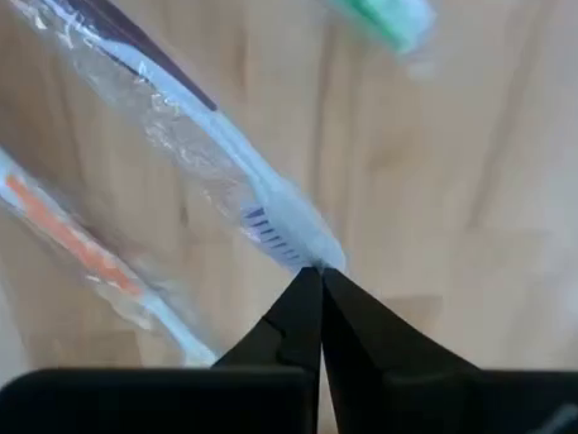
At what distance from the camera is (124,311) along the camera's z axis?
16.1 centimetres

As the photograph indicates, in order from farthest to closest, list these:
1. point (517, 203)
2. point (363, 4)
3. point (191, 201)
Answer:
point (517, 203)
point (191, 201)
point (363, 4)

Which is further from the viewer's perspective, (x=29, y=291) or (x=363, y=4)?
(x=29, y=291)

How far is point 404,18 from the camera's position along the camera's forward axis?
0.401 feet

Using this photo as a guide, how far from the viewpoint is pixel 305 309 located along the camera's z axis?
3.12 inches

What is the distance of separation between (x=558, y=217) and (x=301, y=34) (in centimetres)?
13.8

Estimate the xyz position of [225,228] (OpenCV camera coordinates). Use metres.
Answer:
(-0.023, 0.004, 0.152)

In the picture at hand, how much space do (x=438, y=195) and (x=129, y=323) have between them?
0.436 feet

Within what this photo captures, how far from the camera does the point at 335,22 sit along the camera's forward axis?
12.5cm

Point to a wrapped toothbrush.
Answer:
[194, 151]

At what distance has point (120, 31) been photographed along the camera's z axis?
0.114m

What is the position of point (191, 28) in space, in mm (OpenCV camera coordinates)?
(-28, -55, 118)

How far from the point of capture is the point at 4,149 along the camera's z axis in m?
0.124

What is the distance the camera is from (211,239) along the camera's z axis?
15.3 cm

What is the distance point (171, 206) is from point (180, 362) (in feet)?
0.248

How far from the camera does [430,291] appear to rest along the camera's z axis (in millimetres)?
187

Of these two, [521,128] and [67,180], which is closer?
[67,180]

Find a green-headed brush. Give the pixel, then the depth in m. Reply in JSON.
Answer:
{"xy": [381, 12], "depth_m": 0.120}
